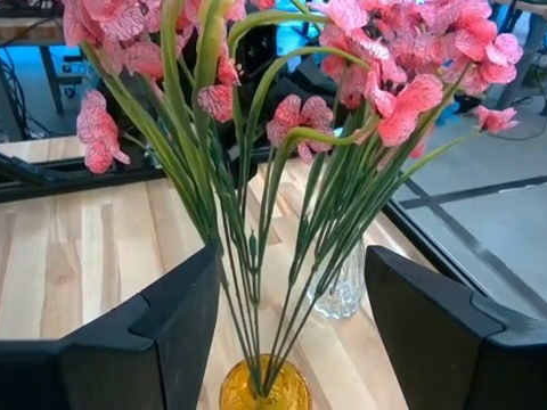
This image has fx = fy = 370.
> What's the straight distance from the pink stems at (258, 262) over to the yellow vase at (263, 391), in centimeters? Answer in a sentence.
It comes to 11.4 cm.
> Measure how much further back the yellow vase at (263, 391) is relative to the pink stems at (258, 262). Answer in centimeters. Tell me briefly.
5.0 cm behind.
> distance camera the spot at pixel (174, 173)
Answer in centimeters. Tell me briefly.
About 18.3 cm from the camera.
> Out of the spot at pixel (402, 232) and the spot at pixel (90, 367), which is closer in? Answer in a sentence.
That would be the spot at pixel (90, 367).
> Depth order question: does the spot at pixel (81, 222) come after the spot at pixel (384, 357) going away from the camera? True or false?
True
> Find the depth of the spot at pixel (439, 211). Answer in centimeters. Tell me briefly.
About 200.9 cm from the camera.
